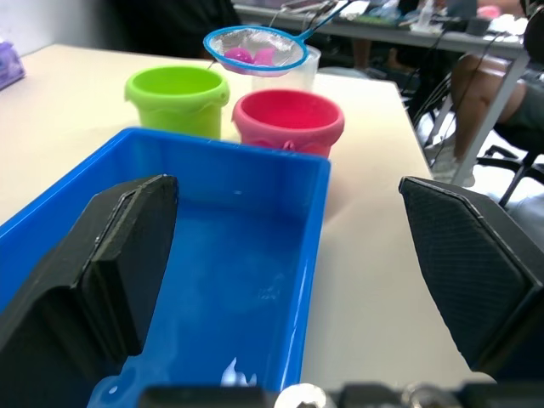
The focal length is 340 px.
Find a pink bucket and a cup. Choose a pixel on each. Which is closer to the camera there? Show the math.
Pink bucket: at (297, 121), depth ≈ 37.5 cm
Cup: at (180, 99), depth ≈ 33.4 cm
Comparison: 33.4 < 37.5
Closer: cup
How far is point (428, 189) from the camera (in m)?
0.085
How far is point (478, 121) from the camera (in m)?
1.182
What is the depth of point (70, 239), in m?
0.060
